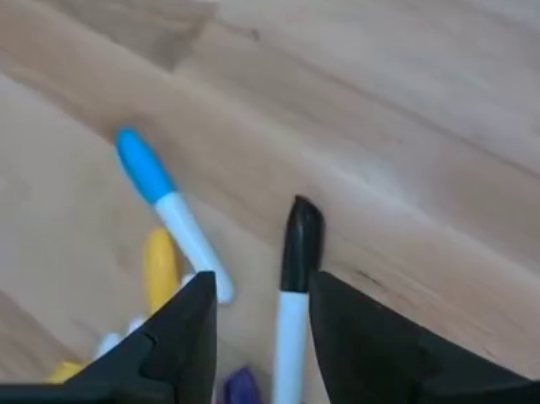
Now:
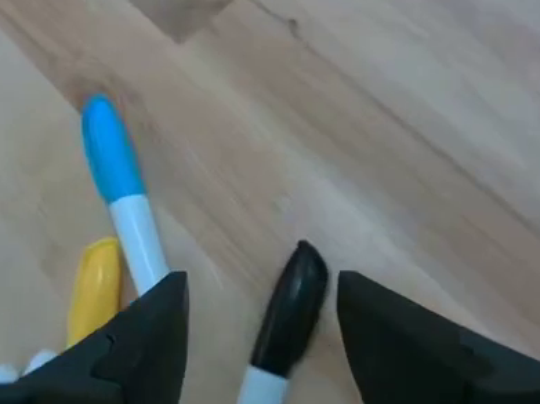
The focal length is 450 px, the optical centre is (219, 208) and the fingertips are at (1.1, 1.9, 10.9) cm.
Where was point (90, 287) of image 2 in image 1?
[156, 267]
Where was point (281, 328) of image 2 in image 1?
[295, 261]
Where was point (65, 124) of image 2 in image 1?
[105, 156]
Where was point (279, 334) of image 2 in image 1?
[296, 265]
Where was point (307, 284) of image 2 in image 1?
[307, 226]
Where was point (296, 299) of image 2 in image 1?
[302, 239]
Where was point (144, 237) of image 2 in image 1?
[184, 222]
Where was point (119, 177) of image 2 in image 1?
[155, 183]
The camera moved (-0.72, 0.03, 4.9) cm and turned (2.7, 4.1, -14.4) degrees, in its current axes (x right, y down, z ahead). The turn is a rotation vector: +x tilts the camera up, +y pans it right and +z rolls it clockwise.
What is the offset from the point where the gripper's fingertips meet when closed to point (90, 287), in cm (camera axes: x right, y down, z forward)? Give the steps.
Same point in image 1: (156, 267)
Lens distortion: small
With the camera's turn undone = (156, 267) rotated by (-2.7, -4.1, 14.4) degrees = (107, 267)
Disparity in y = 267 − 287 = -20 px
Pixels from centre = 267 − 208 = 59 px
Depth = (focal length × move down − pixels from centre × move ahead) ÷ disparity = (450 × 0.03 − 59 × 4.9) ÷ (-20) = (13.5 − 289.1) ÷ (-20) = -275.6 ÷ (-20) = 13.8 cm
Right of the camera = (x − centre x) × depth ÷ focal length = (90 − 219) × 13.8 ÷ 450 = -4.0 cm
Down from the camera = (y − centre y) × depth ÷ focal length = (287 − 208) × 13.8 ÷ 450 = 2.4 cm
Offset = (right, down, depth) − fingertips = (-4.0, 2.4, 13.8) − (1.1, 1.9, 10.9) = (-5.1, 0.5, 2.9) cm
Would closing now pinch that exact spot? no
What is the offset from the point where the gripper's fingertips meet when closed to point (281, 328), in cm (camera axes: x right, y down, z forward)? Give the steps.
Same point in image 1: (295, 261)
Lens distortion: small
With the camera's turn undone = (295, 261) rotated by (-2.7, -4.1, 14.4) degrees = (245, 295)
Disparity in x = 245 − 281 = -36 px
Pixels from centre = 245 − 219 = 26 px
Depth = (focal length × move right − pixels from centre × move ahead) ÷ disparity = (450 × (-0.72) − 26 × 4.9) ÷ (-36) = (-324 − 127.4) ÷ (-36) = -451.4 ÷ (-36) = 12.5 cm
Right of the camera = (x − centre x) × depth ÷ focal length = (281 − 219) × 12.5 ÷ 450 = 1.7 cm
Down from the camera = (y − centre y) × depth ÷ focal length = (328 − 208) × 12.5 ÷ 450 = 3.3 cm
Offset = (right, down, depth) − fingertips = (1.7, 3.3, 12.5) − (1.1, 1.9, 10.9) = (0.6, 1.4, 1.6) cm
Would closing now pinch that exact spot? no
